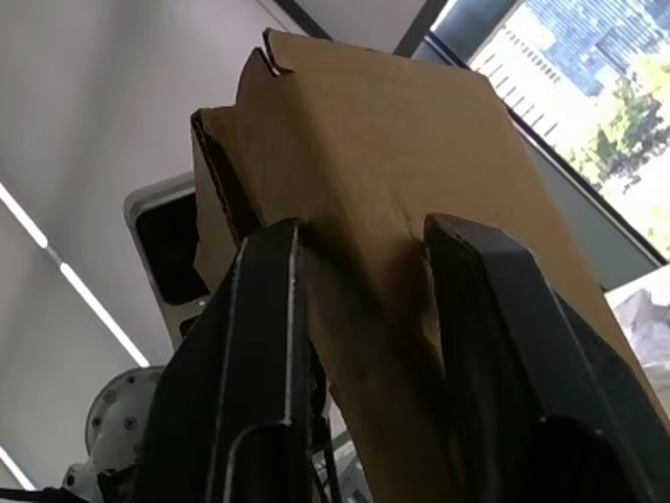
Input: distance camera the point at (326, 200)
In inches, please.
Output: 4
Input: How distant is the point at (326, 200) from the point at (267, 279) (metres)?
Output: 0.03
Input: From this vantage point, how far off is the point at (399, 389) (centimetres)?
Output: 9
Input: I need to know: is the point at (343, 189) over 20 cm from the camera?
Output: Nope.
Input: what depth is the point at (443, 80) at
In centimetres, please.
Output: 15
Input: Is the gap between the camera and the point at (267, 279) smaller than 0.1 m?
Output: Yep.
